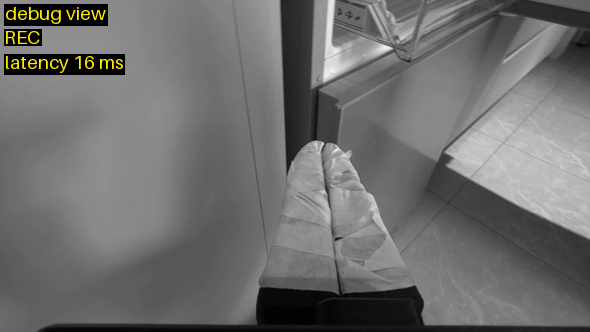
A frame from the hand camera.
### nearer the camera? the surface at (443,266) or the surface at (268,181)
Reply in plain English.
The surface at (268,181) is closer to the camera.

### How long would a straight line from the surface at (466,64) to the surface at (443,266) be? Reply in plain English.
Roughly 28.6 in in a straight line.

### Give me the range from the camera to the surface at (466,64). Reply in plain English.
I'd say 28.5 in.

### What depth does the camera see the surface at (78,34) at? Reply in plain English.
9.6 in.

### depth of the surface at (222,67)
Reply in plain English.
I'd say 13.9 in.

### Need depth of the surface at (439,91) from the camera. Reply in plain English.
The surface at (439,91) sits about 27.0 in away.

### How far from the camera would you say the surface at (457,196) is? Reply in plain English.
Roughly 51.6 in from the viewpoint.

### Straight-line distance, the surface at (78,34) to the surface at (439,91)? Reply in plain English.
My estimate is 26.6 in.

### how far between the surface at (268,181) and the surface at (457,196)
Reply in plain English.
Somewhere around 42.6 in.

